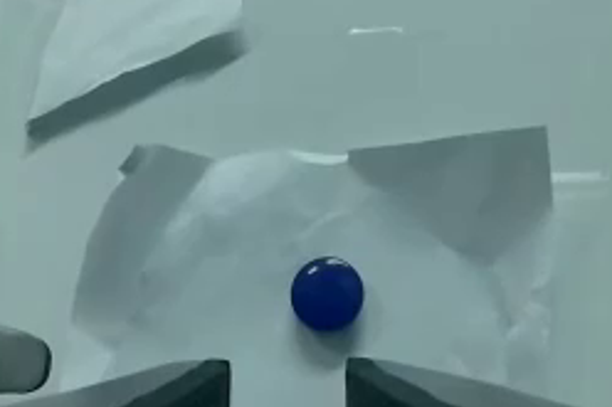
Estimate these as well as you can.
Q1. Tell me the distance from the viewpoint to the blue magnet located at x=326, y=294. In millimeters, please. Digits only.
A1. 140

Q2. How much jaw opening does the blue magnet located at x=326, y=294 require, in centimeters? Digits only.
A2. 3

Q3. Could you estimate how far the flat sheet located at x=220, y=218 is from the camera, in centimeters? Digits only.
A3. 18

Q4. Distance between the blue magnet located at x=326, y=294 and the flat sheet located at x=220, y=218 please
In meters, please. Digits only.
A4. 0.06

